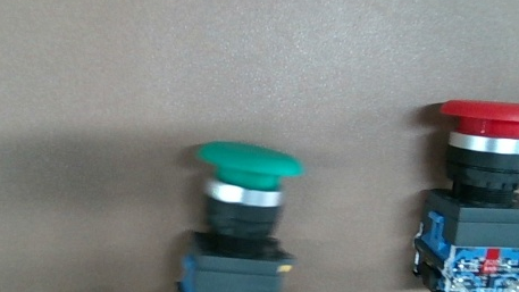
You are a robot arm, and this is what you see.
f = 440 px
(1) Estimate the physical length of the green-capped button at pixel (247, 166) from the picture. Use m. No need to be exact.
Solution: About 0.04 m.
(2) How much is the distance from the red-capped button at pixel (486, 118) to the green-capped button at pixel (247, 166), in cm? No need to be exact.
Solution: 9 cm
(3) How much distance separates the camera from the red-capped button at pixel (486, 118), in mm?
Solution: 152 mm, roughly.
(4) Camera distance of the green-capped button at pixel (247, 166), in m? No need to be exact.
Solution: Depth: 0.16 m.
